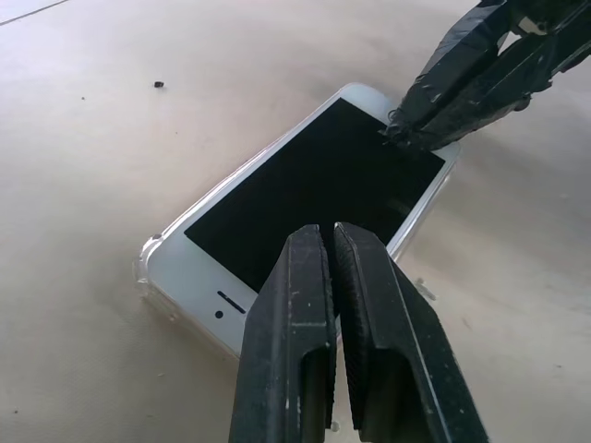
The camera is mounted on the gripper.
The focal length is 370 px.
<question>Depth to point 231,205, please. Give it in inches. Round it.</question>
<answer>4</answer>
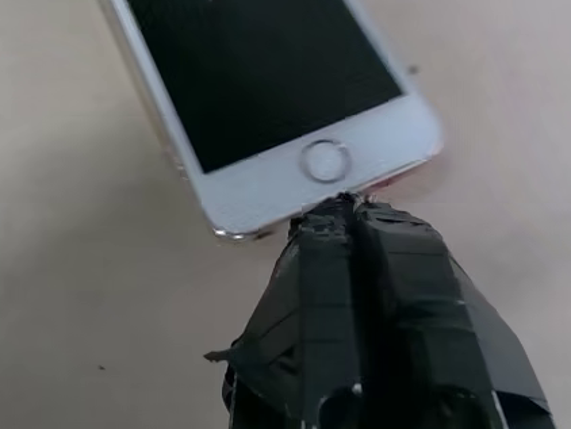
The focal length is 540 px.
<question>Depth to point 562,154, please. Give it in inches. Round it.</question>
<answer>5</answer>
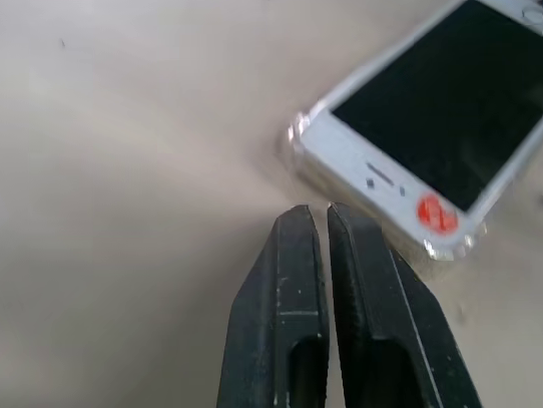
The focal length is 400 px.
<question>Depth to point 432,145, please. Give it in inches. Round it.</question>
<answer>5</answer>
